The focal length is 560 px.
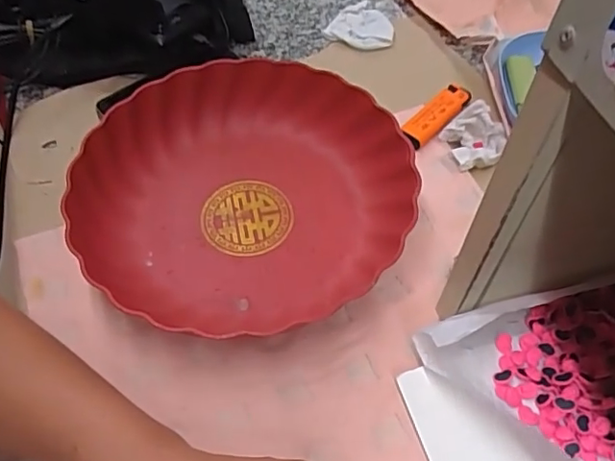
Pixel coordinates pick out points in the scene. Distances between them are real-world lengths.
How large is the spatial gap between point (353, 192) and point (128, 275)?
0.614 ft

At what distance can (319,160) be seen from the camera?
47.7 centimetres

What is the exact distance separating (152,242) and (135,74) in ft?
0.639

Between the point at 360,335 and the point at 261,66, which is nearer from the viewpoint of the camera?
the point at 360,335

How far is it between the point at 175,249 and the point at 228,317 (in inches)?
2.89

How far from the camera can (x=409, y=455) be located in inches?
13.08

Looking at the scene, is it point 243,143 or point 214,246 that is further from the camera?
point 243,143

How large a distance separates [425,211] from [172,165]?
210mm

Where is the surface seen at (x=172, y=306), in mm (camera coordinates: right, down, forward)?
(-96, 55, 391)

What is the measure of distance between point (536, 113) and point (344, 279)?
0.196 meters

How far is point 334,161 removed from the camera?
1.552 ft

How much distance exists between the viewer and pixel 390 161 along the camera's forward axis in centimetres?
43.5

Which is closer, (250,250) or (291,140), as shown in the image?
(250,250)

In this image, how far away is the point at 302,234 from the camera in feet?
1.427

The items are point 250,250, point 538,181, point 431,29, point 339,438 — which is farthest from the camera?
point 431,29

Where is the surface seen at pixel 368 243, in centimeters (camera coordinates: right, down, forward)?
(4.5, 1.0, 41.3)

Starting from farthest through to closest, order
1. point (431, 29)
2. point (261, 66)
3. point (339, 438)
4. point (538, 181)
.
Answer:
point (431, 29) → point (261, 66) → point (339, 438) → point (538, 181)

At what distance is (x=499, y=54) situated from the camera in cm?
52.8

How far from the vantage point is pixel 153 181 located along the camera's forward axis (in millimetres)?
456

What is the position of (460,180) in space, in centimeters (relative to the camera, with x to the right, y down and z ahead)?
(12.2, -4.0, 45.2)

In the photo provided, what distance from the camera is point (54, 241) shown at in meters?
0.430

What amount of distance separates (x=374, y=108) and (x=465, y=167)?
0.294ft

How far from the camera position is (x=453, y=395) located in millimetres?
334
